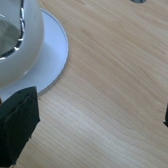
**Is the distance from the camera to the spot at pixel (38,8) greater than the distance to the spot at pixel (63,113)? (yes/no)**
No

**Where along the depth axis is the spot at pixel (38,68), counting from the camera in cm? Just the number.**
20.9

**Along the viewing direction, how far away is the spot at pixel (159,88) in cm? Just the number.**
23.9

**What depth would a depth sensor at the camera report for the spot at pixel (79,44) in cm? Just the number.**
24.9

